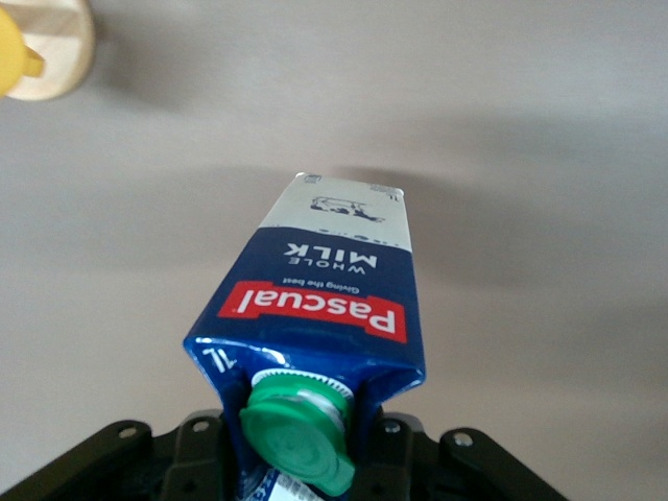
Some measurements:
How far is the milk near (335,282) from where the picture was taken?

13.2 centimeters

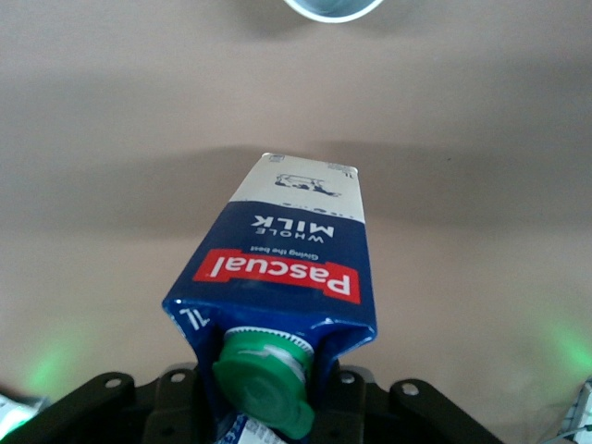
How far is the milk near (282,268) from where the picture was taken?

12.0 centimeters

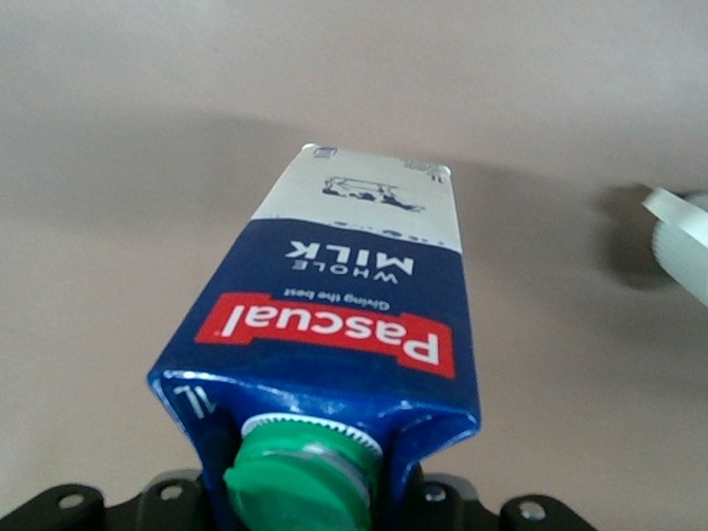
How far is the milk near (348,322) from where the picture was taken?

12.3 centimeters

